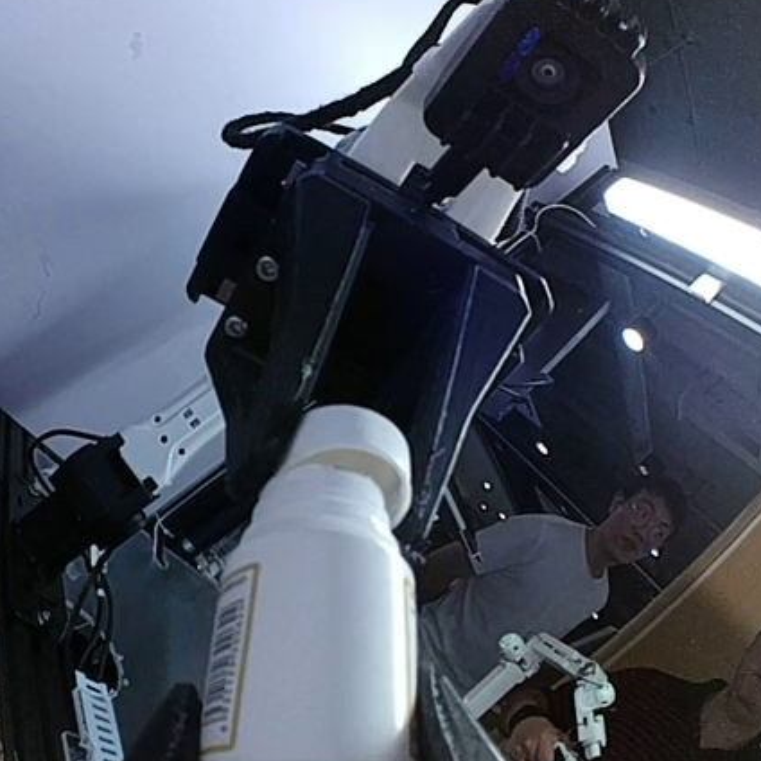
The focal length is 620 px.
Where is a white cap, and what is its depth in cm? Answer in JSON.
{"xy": [349, 438], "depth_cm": 11.2}
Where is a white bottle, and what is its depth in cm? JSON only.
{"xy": [307, 704], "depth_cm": 7.3}
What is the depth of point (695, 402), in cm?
344.6
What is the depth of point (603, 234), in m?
0.717
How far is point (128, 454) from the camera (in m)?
0.503
